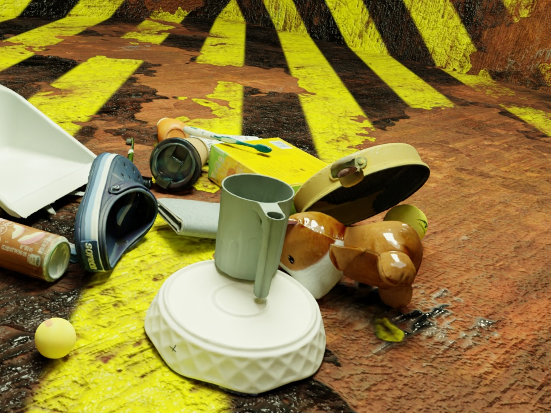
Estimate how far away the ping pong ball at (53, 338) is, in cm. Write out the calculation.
Edge pixels: (34, 338), (76, 338)
Physical size parallel to the image plane ≈ 4.2 cm
Size in pixels = 76 - 34 = 42 px
Focal length ≈ 550 px
Depth = focal length × physical size / size in pixels = 550 × 4.2 / 42 = 55.0 cm
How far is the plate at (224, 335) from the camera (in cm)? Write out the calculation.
Edge pixels: (144, 326), (324, 326)
Physical size parallel to the image plane ≈ 20.1 cm
Size in pixels = 324 - 144 = 180 px
Depth = focal length × physical size / size in pixels = 550 × 20.1 / 180 = 61.4 cm
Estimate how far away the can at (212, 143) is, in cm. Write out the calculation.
Edge pixels: (194, 138), (256, 136)
Physical size parallel to the image plane ≈ 12.2 cm
Size in pixels = √((256 - 194)² + (138 - 136)²) = 62 px
Depth = focal length × physical size / size in pixels = 550 × 12.2 / 62 = 108.2 cm
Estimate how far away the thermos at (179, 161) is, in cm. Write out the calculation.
Edge pixels: (149, 159), (208, 159)
Physical size parallel to the image plane ≈ 10.5 cm
Size in pixels = 208 - 149 = 59 px
Depth = focal length × physical size / size in pixels = 550 × 10.5 / 59 = 97.9 cm
